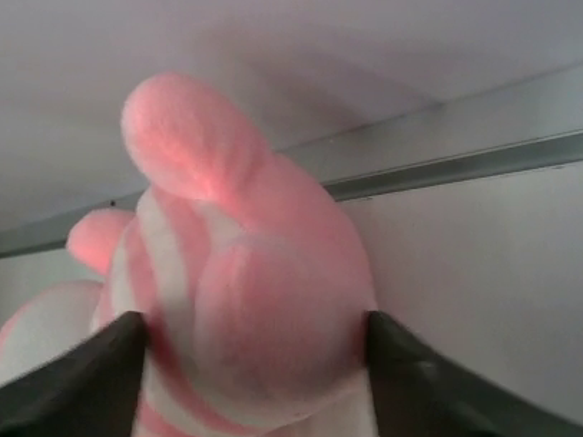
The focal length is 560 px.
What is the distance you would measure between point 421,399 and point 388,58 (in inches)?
3.90

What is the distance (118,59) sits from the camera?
0.594 ft

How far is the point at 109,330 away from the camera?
12.1 centimetres

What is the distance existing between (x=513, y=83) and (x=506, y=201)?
0.037m

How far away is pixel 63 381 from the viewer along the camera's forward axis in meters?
0.091

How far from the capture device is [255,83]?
0.186m

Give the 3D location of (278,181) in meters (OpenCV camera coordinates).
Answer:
(-0.004, -0.010, 0.149)

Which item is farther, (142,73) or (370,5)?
(142,73)

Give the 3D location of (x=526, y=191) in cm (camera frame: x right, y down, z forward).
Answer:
(6.0, -0.7, 14.6)

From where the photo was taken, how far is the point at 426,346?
0.378 ft

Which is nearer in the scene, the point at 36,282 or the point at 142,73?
the point at 142,73

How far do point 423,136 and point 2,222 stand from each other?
1.285ft

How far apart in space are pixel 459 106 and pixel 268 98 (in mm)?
63

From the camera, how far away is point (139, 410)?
145mm

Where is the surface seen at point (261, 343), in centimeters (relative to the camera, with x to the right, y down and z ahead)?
(-0.7, 2.8, 12.4)

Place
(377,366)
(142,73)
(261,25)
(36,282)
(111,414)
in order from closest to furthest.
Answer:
(111,414)
(377,366)
(261,25)
(142,73)
(36,282)

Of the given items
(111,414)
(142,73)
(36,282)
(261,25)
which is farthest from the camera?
(36,282)

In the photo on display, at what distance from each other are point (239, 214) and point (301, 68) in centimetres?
5.7

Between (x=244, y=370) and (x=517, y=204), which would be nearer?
(x=244, y=370)

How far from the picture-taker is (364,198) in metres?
0.188

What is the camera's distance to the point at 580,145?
0.463 feet

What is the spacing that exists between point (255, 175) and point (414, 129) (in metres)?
0.064

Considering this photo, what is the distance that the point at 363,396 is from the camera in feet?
0.564
